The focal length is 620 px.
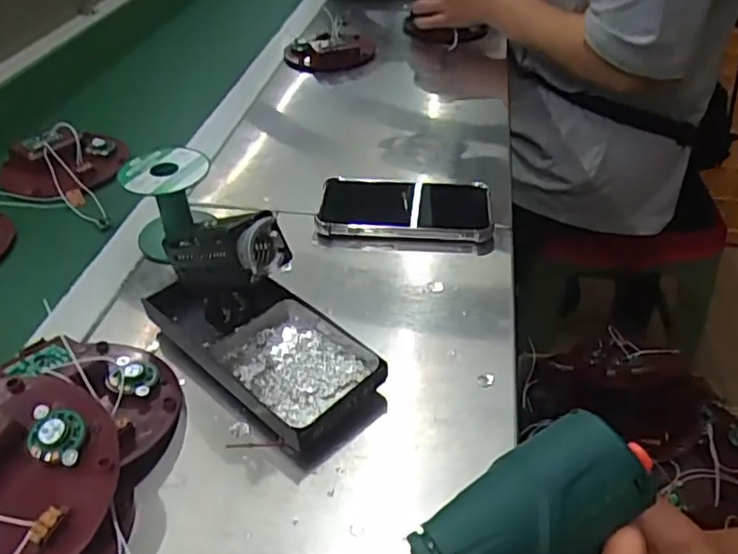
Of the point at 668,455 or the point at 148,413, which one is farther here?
the point at 668,455

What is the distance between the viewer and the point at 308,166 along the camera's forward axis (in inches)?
41.85

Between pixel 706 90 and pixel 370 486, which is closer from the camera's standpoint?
pixel 370 486

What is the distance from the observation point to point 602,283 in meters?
1.286

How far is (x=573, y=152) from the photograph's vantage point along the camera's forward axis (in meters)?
0.855

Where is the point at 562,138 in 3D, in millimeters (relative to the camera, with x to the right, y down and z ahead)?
(269, -193, 854)

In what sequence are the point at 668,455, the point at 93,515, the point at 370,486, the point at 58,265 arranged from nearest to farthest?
the point at 93,515, the point at 370,486, the point at 58,265, the point at 668,455

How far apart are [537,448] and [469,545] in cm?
4.6

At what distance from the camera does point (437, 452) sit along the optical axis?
0.359 meters

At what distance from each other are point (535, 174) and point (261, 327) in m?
0.589

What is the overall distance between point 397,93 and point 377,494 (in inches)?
29.04

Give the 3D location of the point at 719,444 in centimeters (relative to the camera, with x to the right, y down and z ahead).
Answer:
(41.4, 19.8, 72.0)

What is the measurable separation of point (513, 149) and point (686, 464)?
0.467m

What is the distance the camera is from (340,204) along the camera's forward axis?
579 mm

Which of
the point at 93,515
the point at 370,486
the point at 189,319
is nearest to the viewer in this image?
the point at 93,515

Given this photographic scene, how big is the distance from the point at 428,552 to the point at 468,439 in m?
0.155

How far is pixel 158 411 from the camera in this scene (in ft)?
1.232

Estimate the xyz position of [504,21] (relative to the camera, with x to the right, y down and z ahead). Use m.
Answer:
(0.186, -0.349, 0.841)

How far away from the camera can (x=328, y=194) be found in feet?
1.871

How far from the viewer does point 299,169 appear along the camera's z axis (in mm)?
1065

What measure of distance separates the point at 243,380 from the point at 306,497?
8.9cm

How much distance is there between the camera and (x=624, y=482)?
21.7 centimetres

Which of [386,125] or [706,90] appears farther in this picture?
[386,125]
